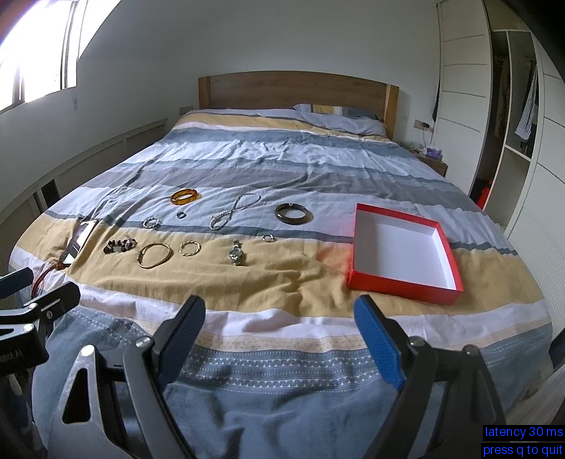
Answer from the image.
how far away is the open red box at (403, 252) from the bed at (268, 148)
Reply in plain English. Straight-line distance, the bed at (268, 148) to the open red box at (403, 252): 75.6 centimetres.
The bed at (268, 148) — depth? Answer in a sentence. Judging by eye, the bed at (268, 148) is 92.7 centimetres from the camera.
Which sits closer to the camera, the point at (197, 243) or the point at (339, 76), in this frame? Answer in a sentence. Of the point at (197, 243) and the point at (339, 76), the camera is closer to the point at (197, 243).
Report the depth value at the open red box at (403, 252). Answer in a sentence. The open red box at (403, 252) appears at a camera distance of 37.9 centimetres.
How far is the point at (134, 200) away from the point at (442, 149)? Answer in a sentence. The direct distance between the point at (134, 200) and the point at (442, 149) works out to 232.9 centimetres.
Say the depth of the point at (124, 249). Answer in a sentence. The photo places the point at (124, 249) at a depth of 36.1 centimetres.
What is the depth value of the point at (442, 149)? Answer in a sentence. Looking through the camera, the point at (442, 149) is about 150.9 centimetres away.
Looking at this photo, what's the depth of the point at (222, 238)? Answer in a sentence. Judging by eye, the point at (222, 238) is 40.1 centimetres from the camera.
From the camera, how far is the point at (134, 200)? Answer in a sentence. Judging by eye, the point at (134, 200) is 51.1 centimetres from the camera.
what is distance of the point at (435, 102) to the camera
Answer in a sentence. Measured from the camera, the point at (435, 102) is 141.2 centimetres away.
